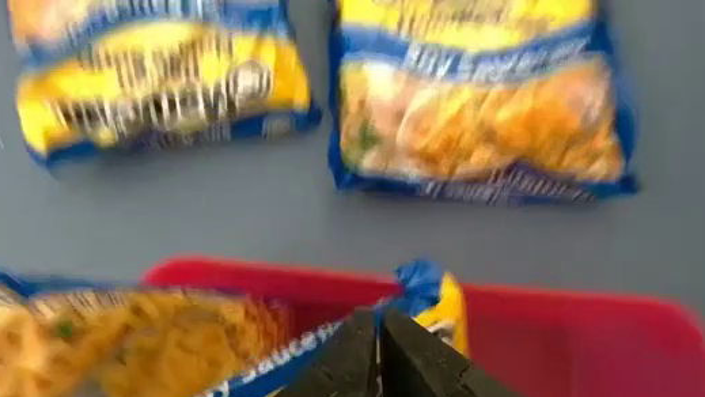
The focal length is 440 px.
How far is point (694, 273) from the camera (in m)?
0.202
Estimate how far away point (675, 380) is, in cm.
13.7
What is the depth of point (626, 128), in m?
0.190
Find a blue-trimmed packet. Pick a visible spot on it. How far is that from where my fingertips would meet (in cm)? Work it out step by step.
Where the fingertips would meet: pixel (377, 325), depth ≈ 11.0 cm
Blue-trimmed packet: pixel (485, 110), depth ≈ 18.2 cm
Ahead = object depth − fingertip depth = 18.2 − 11.0 = 7.2 cm
Right of the fingertips ≈ 5.2 cm
Down from the fingertips ≈ -7.6 cm
Straight-line distance = √(ahead² + right² + down²) = √(7.2² + 5.2² + (-7.6)²) = 11.7 cm
